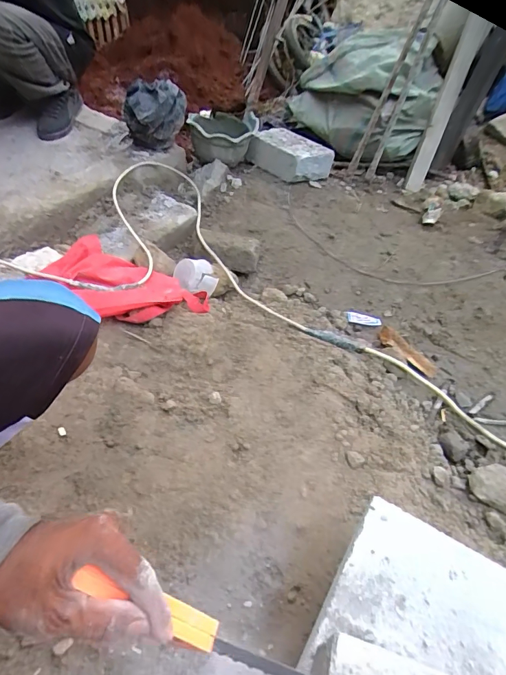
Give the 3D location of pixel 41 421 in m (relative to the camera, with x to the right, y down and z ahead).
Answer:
(-0.381, 0.152, 0.741)

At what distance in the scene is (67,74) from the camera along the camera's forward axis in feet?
4.515

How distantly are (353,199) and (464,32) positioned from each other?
0.652m

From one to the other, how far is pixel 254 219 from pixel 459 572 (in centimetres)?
108.7

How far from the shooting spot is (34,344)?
1.366 ft

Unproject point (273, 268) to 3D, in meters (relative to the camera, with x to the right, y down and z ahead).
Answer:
(0.060, -0.205, 1.216)

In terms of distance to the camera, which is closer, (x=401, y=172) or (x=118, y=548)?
(x=118, y=548)

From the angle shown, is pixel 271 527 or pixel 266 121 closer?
pixel 271 527

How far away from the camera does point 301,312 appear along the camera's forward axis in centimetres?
109.4

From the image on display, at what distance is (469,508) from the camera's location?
0.757 m

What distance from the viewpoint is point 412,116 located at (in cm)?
142.6

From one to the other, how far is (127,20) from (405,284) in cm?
209.5

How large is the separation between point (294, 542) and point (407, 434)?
1.140 ft

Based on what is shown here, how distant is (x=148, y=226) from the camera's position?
1.212m

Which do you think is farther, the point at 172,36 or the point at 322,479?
the point at 172,36

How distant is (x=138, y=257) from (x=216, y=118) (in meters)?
0.824

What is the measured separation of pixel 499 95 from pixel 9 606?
2.015 metres

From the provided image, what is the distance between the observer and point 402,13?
73.06 inches

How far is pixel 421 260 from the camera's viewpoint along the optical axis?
124.8 cm

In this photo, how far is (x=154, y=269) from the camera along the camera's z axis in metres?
1.108

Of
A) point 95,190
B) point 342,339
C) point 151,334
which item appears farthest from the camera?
point 95,190

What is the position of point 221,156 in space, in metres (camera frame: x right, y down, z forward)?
(-0.111, -0.642, 1.456)

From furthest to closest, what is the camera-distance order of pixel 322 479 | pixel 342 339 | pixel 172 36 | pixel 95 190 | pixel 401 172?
pixel 172 36
pixel 401 172
pixel 95 190
pixel 342 339
pixel 322 479
